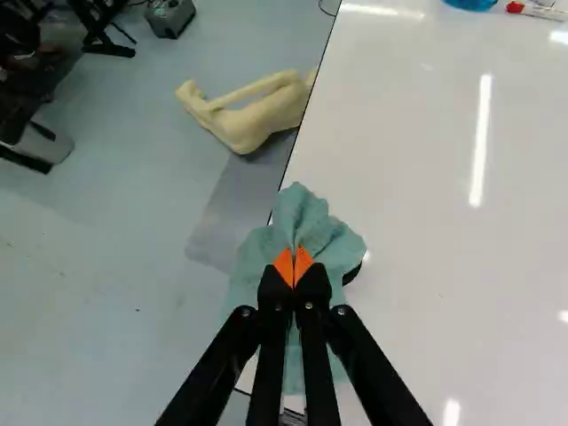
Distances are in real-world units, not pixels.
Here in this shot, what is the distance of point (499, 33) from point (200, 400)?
2.248ft

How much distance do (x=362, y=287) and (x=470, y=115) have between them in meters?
0.33

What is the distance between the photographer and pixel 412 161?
0.31 metres

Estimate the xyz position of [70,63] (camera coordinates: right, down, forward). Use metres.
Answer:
(-1.949, -1.384, 1.755)

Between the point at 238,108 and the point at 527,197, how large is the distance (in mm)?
1124

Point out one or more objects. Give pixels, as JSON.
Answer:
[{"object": "red-capped marker", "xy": [532, 11]}, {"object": "towel", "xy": [306, 217]}]

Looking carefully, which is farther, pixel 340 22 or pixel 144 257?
pixel 144 257

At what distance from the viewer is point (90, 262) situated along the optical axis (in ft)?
3.77

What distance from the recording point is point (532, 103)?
1.077ft

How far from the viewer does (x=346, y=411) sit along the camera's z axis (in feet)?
0.70

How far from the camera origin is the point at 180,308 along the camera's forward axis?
3.385 feet

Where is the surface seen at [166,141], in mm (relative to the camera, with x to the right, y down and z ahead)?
(-818, -516, 1362)

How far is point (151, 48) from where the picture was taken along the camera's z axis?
5.554 ft

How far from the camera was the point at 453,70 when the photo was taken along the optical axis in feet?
1.19

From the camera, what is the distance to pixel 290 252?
0.601ft

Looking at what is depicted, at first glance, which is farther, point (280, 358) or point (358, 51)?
point (358, 51)

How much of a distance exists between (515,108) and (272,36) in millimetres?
1784

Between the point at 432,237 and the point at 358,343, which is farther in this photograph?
the point at 432,237
